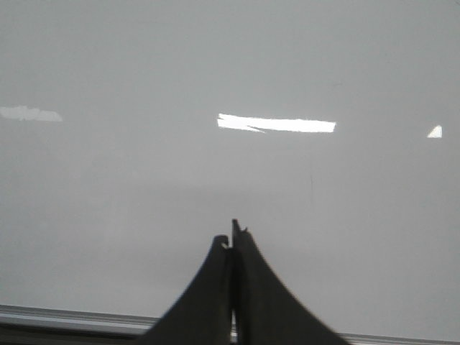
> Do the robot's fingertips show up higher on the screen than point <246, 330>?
yes
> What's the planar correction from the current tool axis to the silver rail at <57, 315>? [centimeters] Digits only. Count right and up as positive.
[-18.5, -21.2]
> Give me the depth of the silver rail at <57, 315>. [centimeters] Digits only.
37.9
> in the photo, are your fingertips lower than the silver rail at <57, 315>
no
